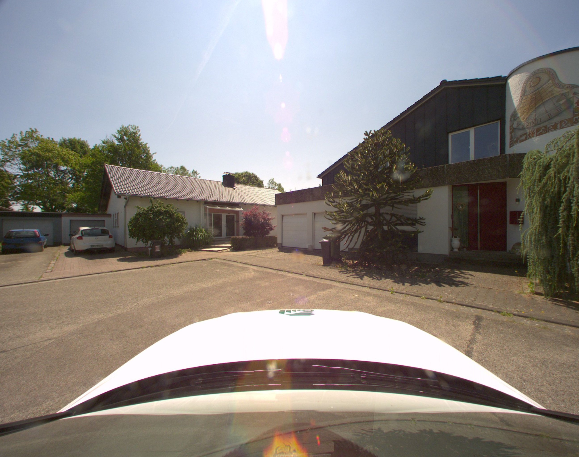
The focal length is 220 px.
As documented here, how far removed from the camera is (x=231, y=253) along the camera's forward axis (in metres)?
13.1

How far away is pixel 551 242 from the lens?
4080 mm

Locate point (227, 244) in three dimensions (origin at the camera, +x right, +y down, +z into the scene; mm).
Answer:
(-4810, 1227, 15813)

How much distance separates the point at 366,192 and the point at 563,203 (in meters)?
5.36

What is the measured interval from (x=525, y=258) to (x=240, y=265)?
27.3ft

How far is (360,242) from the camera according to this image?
8.46 metres

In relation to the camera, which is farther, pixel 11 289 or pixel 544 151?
pixel 11 289

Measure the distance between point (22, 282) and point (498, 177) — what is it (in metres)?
15.0

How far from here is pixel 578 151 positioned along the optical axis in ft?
11.2

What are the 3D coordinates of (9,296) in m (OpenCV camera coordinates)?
(-6.72, 1.61, 5.11)

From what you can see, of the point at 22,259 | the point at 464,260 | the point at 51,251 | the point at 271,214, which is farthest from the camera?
the point at 271,214

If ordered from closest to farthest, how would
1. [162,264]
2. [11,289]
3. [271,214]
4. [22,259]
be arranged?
[11,289]
[162,264]
[22,259]
[271,214]

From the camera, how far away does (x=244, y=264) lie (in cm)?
917

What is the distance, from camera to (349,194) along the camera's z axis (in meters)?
8.71

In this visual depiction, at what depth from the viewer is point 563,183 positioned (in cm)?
351

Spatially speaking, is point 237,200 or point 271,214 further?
point 271,214

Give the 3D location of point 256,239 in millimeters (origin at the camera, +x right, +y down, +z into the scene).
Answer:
(-2743, 887, 15879)

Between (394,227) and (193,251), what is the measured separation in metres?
11.8

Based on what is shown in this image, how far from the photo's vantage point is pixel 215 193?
18.6 m

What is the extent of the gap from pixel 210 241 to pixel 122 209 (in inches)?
257

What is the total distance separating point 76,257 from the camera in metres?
11.5

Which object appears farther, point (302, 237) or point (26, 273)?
point (302, 237)

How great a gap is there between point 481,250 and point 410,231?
2.39 metres
